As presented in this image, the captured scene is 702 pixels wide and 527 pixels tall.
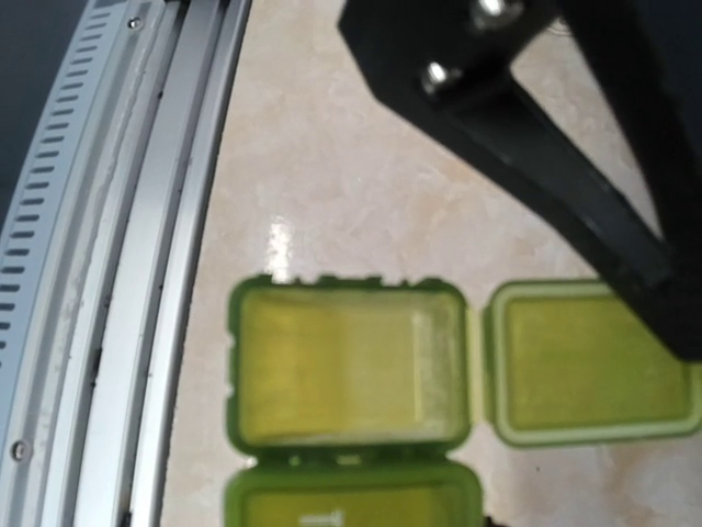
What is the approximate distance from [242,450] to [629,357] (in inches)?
2.73

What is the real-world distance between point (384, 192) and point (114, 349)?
15.4cm

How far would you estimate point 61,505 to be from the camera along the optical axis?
0.23 metres

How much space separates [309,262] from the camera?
0.27 metres

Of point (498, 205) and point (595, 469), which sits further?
point (498, 205)

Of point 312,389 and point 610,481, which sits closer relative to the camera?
point 312,389

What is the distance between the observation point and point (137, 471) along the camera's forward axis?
237 millimetres

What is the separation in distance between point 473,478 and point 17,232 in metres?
0.31

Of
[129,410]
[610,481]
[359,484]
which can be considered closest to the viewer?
[359,484]

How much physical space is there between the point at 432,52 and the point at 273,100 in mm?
238

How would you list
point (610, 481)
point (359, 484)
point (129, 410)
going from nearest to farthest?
point (359, 484), point (610, 481), point (129, 410)

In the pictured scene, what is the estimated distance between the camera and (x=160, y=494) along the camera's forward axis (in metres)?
0.23

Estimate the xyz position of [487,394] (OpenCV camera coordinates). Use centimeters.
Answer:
(2.4, 2.2, 9.1)

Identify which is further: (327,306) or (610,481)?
(610,481)

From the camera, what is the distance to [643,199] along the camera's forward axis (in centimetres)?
25.1

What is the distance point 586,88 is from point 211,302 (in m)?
0.23

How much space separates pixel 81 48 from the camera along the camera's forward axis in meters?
0.35

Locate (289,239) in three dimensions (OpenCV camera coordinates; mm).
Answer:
(-28, -12, 272)

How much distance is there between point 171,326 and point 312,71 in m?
0.16

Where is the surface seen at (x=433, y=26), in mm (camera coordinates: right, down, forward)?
(13, -35, 79)

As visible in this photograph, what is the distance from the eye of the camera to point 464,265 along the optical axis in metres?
0.25

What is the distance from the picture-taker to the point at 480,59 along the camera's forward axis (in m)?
0.08

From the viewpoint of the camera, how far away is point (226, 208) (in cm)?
28.4
